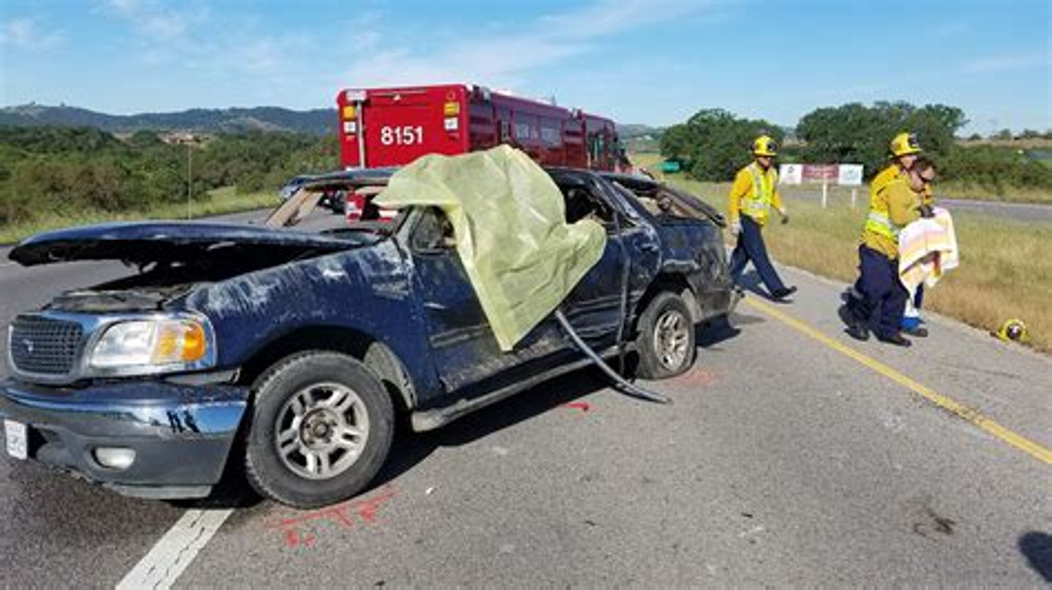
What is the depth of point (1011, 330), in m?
8.29
